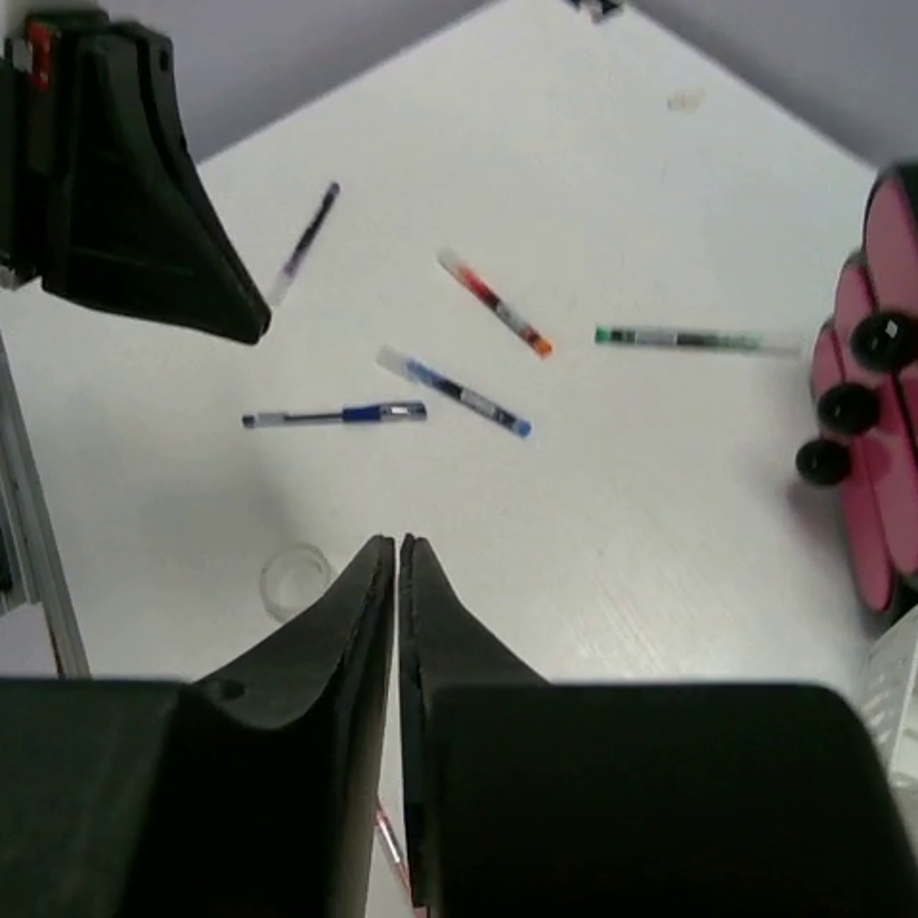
(1) In 3D, how far are the fingertips from the blue pen near (381, 412)? A rough figure will do. Tell me briefly.
Solution: Roughly 43cm.
